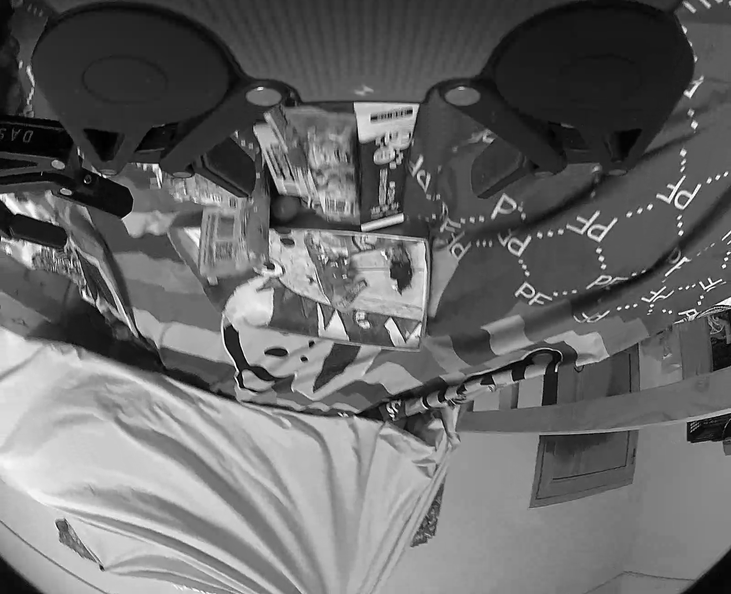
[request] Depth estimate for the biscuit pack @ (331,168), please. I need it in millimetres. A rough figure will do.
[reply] 251
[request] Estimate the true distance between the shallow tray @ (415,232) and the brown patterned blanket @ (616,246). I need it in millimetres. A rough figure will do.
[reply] 198
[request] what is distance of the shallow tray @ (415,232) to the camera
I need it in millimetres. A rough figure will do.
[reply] 343
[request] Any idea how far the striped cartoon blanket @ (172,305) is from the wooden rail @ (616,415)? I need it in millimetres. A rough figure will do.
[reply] 786
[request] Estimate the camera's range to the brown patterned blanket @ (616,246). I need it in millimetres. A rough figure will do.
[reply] 210
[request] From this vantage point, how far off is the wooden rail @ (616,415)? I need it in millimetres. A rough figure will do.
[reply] 364
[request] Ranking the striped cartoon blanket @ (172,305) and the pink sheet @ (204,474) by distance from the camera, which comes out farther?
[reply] pink sheet
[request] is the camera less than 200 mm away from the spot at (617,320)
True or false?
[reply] False
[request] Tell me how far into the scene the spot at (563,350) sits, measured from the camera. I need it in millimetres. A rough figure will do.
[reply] 440
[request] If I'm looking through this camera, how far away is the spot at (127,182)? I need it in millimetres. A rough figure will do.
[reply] 344
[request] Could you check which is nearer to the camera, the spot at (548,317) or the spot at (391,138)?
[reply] spot at (391,138)
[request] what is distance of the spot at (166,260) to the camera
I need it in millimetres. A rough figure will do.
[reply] 508
